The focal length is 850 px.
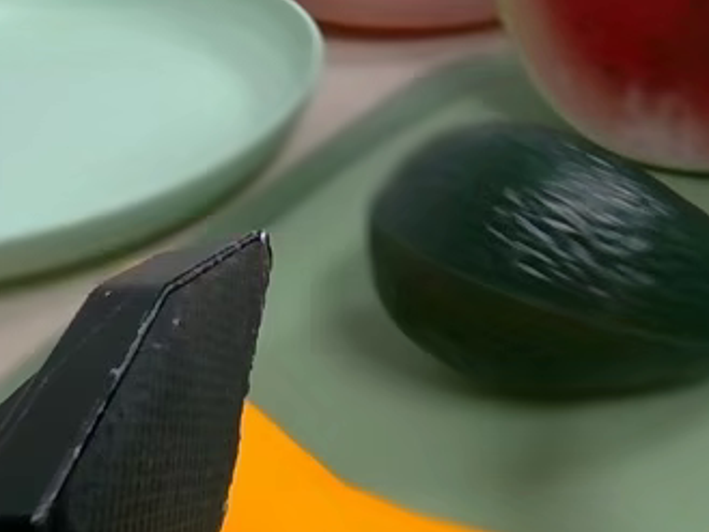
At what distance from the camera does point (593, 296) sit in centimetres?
15.7

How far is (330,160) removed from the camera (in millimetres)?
273

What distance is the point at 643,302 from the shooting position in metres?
0.16

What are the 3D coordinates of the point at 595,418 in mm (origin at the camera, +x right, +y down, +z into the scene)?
(52, 33, 180)

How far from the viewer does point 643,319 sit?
15.9 cm

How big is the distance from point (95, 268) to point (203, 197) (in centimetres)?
3.3

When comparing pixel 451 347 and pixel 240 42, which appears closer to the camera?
pixel 451 347

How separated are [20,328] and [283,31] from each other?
13.7 cm

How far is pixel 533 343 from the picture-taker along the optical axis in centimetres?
16.4

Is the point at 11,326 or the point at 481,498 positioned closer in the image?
the point at 481,498

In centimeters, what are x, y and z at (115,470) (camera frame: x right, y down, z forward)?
(-1.7, 1.5, 6.8)

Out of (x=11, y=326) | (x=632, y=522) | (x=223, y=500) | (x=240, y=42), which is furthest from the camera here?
(x=240, y=42)

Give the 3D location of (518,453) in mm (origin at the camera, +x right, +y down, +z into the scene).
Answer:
(34, 39, 176)

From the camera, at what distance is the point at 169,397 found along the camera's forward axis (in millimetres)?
76

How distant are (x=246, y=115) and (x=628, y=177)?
0.490 feet

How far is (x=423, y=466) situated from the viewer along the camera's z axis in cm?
17.8

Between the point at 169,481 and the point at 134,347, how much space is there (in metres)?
0.01

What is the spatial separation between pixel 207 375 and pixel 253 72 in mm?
231

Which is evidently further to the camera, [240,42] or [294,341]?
[240,42]

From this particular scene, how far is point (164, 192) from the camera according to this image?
9.13 inches

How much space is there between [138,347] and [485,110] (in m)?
0.24

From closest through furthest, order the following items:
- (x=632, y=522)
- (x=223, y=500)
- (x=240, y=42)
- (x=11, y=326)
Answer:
1. (x=223, y=500)
2. (x=632, y=522)
3. (x=11, y=326)
4. (x=240, y=42)

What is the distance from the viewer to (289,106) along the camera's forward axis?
262mm
